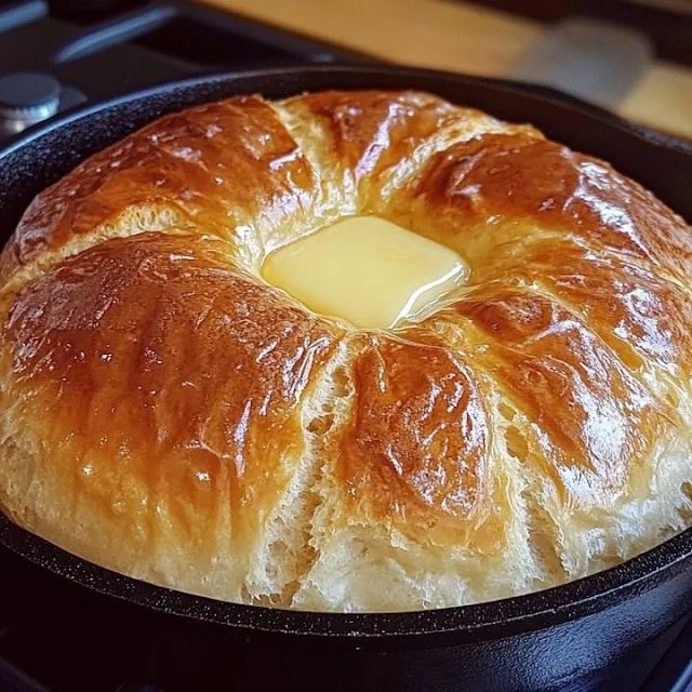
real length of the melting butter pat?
63 mm
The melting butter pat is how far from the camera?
470 mm
